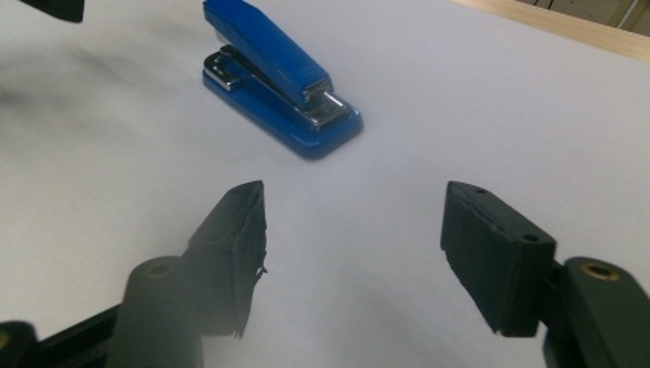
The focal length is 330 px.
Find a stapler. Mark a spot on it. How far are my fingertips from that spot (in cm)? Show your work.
Where the fingertips would meet: pixel (350, 203), depth ≈ 11.2 cm
Stapler: pixel (262, 74), depth ≈ 22.0 cm
Forward = object depth - fingertip depth = 22.0 - 11.2 = 10.8 cm
Right of the fingertips ≈ -5.0 cm
Down from the fingertips ≈ -7.9 cm
Total distance = √(forward² + right² + down²) = √(10.8² + (-5.0)² + (-7.9)²) = 14.3 cm
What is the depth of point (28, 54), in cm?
30.0
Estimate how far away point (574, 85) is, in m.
0.240
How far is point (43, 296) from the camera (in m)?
0.152
